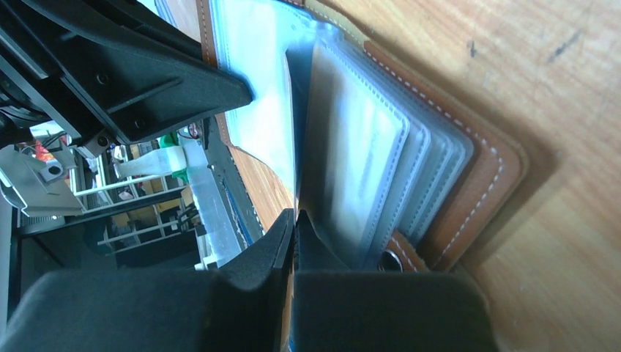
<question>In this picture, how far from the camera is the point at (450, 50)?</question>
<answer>78 millimetres</answer>
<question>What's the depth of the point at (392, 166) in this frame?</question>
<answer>83 millimetres</answer>
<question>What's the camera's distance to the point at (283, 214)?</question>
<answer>132 millimetres</answer>
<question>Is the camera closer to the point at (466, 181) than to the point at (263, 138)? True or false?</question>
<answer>true</answer>
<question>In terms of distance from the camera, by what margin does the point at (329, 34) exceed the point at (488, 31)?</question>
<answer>40 millimetres</answer>
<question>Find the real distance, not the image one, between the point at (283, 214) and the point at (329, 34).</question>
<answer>71 millimetres</answer>
